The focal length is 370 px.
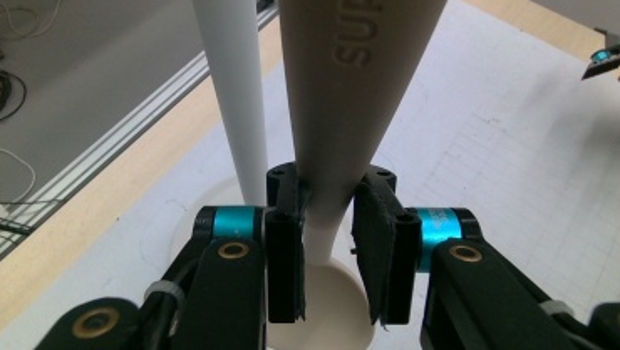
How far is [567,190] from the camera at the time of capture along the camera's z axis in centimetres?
46.9

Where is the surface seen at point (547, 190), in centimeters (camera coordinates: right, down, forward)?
(29.7, 1.9, 46.7)

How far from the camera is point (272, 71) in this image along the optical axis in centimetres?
52.0

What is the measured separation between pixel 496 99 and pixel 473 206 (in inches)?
6.92

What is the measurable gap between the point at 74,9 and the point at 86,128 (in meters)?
0.577

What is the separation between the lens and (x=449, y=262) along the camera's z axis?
68mm

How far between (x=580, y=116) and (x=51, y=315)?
703 millimetres

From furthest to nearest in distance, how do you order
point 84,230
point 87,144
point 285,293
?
1. point 87,144
2. point 84,230
3. point 285,293

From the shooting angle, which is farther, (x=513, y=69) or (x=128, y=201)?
(x=513, y=69)

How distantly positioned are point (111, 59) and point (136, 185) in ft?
3.640

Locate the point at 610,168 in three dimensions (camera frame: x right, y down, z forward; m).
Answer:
(0.390, -0.009, 0.488)

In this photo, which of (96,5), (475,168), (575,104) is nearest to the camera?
(475,168)

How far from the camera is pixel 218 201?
417 millimetres

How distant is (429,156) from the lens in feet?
1.564

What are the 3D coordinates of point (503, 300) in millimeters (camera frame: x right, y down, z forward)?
(30, 20, 58)

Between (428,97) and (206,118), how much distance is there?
0.308 metres

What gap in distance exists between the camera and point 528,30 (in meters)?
0.595

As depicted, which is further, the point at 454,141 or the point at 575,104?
the point at 575,104

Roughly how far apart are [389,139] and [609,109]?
32.3 cm

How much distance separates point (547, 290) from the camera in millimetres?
414

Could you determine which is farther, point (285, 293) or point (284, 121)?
point (284, 121)

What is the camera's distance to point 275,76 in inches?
20.30

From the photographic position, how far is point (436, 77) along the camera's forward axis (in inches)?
21.02
